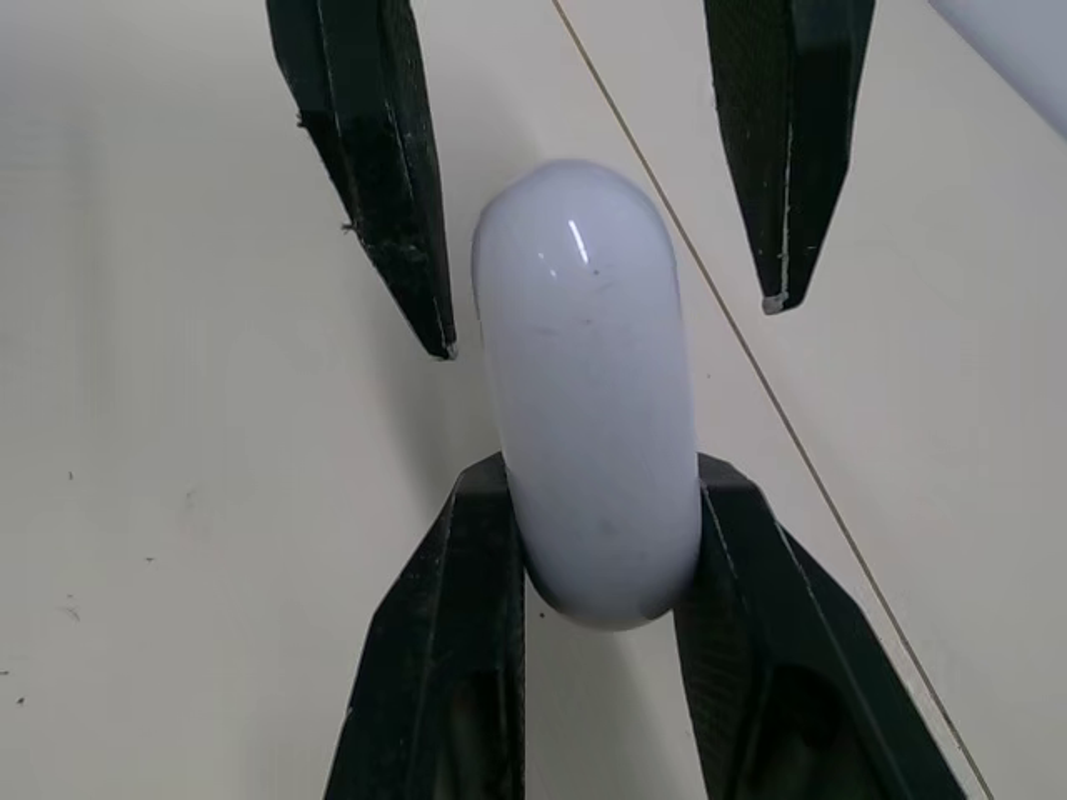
What would you say the width of the case at column 586, row 402 is?
2 centimetres
Longest visible extent of the case at column 586, row 402?
5 centimetres
distance camera the case at column 586, row 402
7 centimetres
